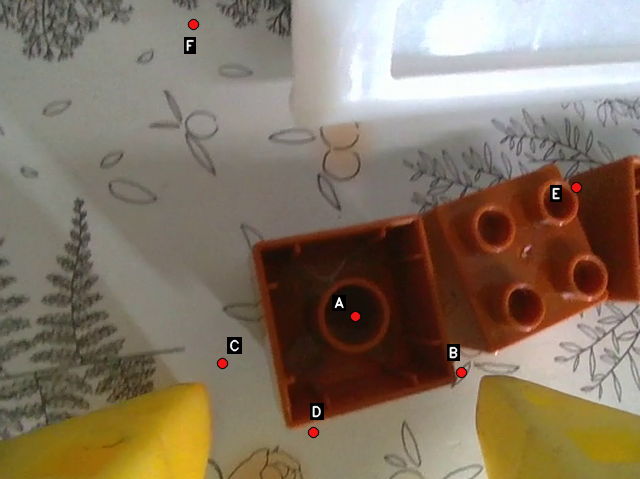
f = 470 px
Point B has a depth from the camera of 110 mm.
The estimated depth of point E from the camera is 112 mm.
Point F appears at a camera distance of 108 mm.
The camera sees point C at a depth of 100 mm.
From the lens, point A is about 91 mm away.
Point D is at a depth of 102 mm.
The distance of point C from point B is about 55 mm.
